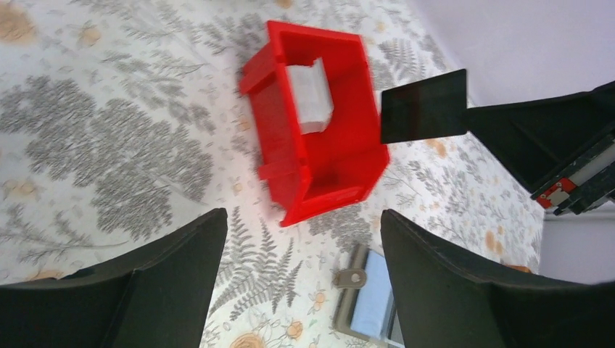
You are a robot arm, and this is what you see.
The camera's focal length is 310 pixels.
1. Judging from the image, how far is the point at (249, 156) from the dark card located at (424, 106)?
Between the point at (249, 156) and the dark card located at (424, 106), the distance is 17.4 cm.
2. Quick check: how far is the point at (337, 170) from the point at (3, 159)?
The 3D distance between the point at (337, 170) and the point at (3, 159) comes to 29.5 cm.
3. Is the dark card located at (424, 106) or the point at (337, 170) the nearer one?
Out of the dark card located at (424, 106) and the point at (337, 170), closest to the camera is the dark card located at (424, 106).
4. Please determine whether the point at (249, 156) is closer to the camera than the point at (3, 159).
no
